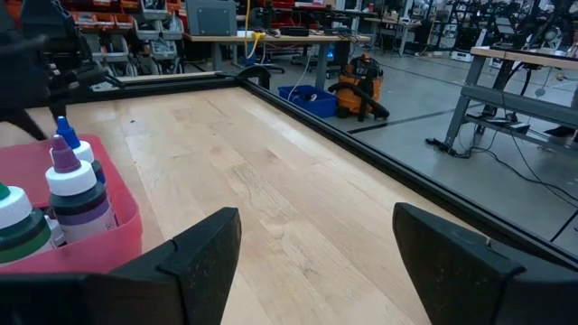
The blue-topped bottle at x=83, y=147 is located 8.2 in from the end effector's fingertips.
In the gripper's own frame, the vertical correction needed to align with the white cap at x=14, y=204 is 1.0 in down.
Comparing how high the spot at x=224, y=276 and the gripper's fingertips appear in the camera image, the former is lower.
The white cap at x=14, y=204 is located 7.1 in from the end effector's fingertips.
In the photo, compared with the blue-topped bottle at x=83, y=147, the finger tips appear lower.
